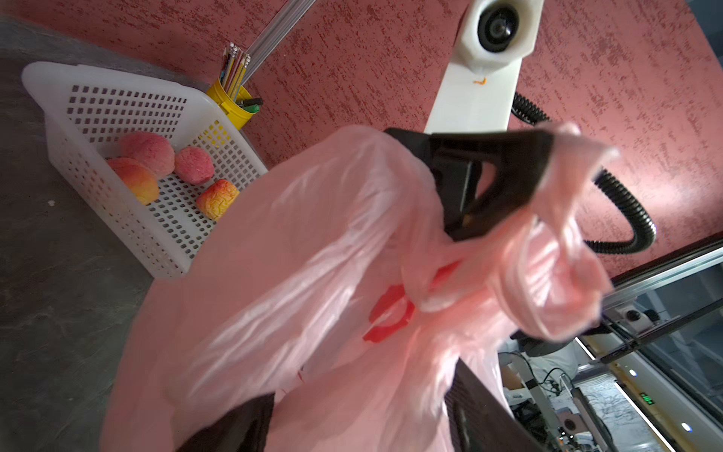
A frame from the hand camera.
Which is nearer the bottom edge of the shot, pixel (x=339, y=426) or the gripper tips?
Pixel (x=339, y=426) is nearer the bottom of the shot than the gripper tips.

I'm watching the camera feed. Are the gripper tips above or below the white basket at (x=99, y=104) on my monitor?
The gripper tips appear below the white basket at (x=99, y=104) in the image.

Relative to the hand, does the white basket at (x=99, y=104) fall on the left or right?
Should be left.

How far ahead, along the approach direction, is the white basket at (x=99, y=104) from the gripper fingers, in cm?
The white basket at (x=99, y=104) is 29.1 centimeters ahead.

